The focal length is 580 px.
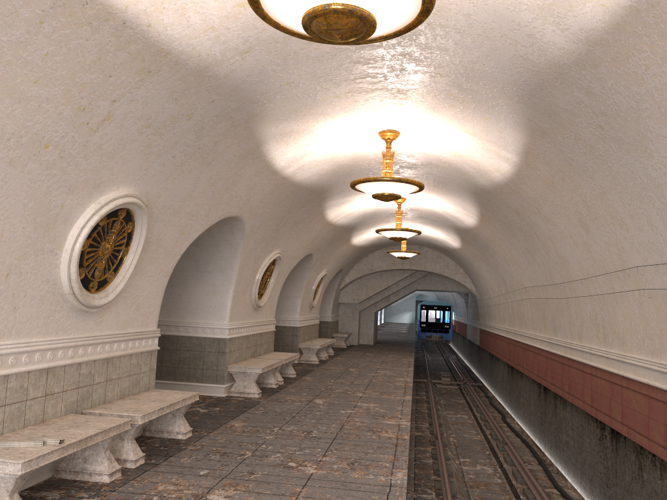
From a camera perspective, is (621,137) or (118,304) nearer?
(621,137)

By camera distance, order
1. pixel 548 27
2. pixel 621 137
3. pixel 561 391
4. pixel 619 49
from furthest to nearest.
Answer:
pixel 561 391 > pixel 621 137 > pixel 548 27 > pixel 619 49

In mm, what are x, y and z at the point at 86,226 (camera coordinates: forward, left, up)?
(5095, 2174, 204)

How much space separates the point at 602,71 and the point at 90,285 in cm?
481

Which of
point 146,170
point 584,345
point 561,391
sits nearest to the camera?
point 146,170

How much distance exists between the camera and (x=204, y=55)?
4740mm

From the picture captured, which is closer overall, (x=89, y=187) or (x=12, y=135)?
(x=12, y=135)

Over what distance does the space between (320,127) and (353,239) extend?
9.84m

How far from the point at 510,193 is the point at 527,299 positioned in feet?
13.9

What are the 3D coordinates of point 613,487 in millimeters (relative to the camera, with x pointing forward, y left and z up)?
(7259, -3515, -2992)

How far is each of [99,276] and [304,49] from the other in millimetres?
2929

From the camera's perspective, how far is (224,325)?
984 cm

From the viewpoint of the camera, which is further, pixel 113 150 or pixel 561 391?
pixel 561 391

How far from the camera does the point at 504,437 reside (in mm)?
11339

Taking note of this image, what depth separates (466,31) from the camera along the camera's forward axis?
15.5ft

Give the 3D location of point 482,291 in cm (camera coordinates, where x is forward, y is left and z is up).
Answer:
(1967, -507, -141)

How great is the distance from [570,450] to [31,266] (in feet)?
27.3

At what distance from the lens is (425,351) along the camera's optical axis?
32.8 metres

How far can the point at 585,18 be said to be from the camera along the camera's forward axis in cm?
384

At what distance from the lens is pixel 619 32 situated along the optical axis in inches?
147

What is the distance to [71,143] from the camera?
448 centimetres

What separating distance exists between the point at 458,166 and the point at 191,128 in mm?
4686

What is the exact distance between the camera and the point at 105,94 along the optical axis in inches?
173
